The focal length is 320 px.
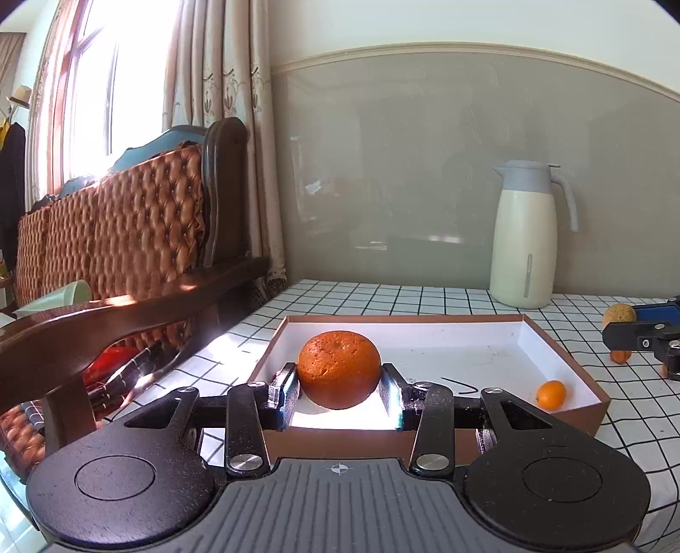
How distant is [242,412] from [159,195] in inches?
28.87

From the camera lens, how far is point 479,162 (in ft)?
1.968

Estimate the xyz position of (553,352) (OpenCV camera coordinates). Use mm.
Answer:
(247, 68, 305)

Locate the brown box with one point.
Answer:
(565, 415)

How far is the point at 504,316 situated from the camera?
396 mm

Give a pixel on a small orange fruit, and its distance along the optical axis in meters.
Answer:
(551,394), 0.255 meters

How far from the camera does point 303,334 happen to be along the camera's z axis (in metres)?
0.420

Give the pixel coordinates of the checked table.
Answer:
(638, 430)

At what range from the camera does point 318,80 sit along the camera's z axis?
64.3 centimetres

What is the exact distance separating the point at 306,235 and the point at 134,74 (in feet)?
3.772

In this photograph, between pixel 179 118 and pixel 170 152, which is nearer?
pixel 170 152

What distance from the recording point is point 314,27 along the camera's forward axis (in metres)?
0.608

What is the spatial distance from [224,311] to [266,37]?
689 millimetres

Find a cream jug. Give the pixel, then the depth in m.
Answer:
(527, 234), 0.488 m

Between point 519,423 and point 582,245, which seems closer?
point 519,423

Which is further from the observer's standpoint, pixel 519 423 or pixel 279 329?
pixel 279 329

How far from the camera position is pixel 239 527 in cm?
4.2

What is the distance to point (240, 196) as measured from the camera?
0.693 metres

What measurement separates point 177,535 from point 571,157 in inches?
31.69

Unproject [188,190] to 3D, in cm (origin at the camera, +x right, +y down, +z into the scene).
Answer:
(-33.2, -22.5, 61.3)

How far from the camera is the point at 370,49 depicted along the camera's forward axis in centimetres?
58.2
